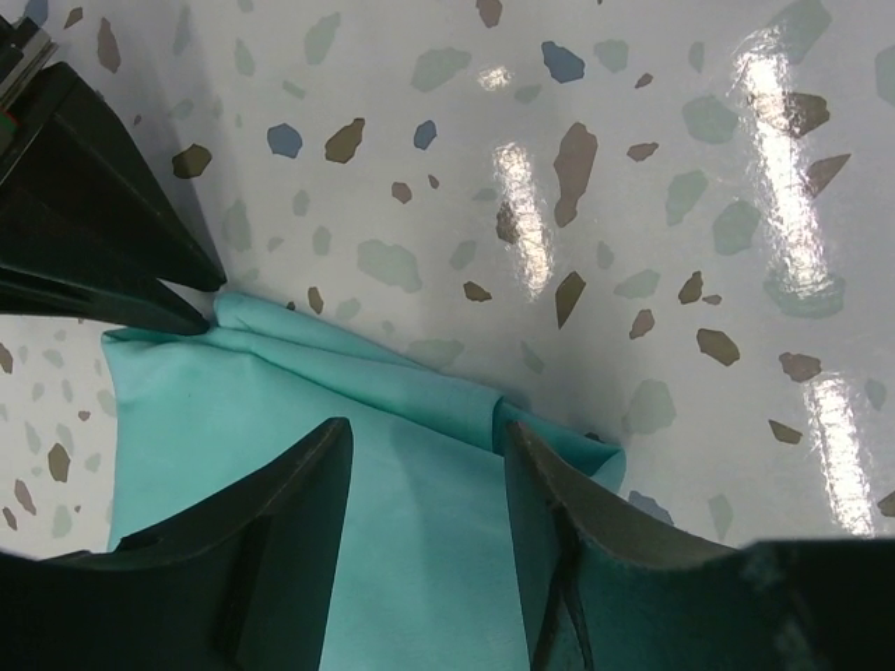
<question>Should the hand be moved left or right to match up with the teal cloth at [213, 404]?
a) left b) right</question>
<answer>a) left</answer>
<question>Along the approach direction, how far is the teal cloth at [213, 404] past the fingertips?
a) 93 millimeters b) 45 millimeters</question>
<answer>b) 45 millimeters</answer>
